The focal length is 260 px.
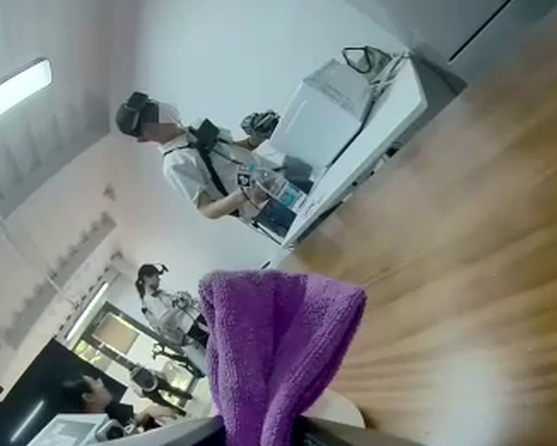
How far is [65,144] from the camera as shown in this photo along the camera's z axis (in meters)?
2.356

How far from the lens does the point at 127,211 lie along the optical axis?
3632 mm

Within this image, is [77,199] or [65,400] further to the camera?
[77,199]

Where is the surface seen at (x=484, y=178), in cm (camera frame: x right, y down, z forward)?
(19.9, -5.4, 22.5)

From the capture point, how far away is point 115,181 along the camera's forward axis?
332.2 centimetres

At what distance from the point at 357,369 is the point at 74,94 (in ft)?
10.336

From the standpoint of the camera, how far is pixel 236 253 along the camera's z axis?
3.069 meters

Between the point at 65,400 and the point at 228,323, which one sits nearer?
the point at 228,323

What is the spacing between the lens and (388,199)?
40.2cm

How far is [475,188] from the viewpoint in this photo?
0.745ft

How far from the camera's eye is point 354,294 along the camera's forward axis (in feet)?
0.327

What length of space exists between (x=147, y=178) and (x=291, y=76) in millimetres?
2092

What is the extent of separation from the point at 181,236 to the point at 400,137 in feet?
10.609

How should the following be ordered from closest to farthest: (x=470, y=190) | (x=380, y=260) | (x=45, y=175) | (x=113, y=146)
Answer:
(x=470, y=190) → (x=380, y=260) → (x=45, y=175) → (x=113, y=146)

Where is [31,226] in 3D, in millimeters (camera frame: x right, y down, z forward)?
(-2792, -145, 2291)

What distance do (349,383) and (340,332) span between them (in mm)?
155

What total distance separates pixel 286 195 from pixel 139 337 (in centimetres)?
412.4

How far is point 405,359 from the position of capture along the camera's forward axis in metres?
0.168

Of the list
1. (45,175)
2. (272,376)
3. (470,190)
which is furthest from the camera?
(45,175)

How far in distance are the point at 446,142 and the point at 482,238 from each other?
214 mm

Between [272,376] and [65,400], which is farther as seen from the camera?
[65,400]

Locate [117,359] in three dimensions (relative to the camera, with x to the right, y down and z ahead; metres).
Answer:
(-2.670, 2.102, 3.337)

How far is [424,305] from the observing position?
19.3cm
